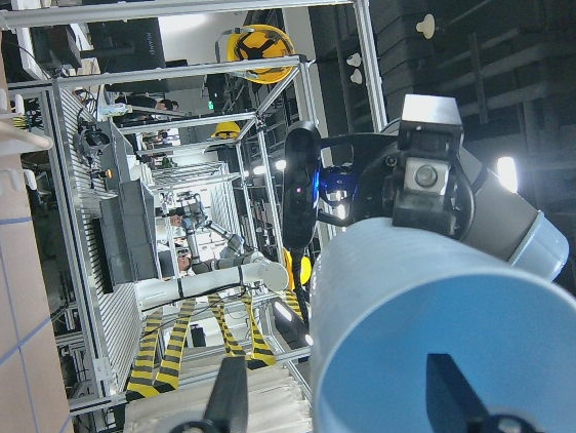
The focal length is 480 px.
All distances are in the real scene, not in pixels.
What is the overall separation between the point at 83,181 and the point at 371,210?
5.874ft

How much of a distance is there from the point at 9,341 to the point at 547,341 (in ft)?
3.18

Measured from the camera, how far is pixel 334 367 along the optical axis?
18.1cm

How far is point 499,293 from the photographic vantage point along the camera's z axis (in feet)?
0.55

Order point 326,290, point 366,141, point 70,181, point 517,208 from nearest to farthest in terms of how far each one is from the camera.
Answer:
point 326,290 → point 366,141 → point 517,208 → point 70,181

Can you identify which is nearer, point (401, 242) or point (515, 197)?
point (401, 242)

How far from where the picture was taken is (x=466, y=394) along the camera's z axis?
0.14 meters

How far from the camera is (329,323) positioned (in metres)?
0.15

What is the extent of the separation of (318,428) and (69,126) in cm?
186.5

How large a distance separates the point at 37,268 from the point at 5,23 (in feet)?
1.91

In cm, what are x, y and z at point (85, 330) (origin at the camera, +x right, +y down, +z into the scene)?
(-73.2, 41.4, 174.8)

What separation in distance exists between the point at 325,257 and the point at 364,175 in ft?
0.28

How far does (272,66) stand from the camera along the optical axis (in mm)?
1881

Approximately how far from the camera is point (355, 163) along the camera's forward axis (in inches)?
12.59

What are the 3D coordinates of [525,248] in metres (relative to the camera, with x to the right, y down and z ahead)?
(0.192, 0.026, 0.380)

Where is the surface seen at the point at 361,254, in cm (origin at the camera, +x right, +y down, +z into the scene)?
(2.9, 1.5, 19.0)

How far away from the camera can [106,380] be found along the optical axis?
177.8 cm

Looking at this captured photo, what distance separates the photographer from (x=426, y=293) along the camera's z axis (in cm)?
18.9

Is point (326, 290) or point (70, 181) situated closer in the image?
point (326, 290)

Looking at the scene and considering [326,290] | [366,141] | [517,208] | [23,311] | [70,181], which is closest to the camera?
[326,290]

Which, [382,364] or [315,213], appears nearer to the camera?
[382,364]

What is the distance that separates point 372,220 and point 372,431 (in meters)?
0.10

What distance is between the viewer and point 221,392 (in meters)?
0.14
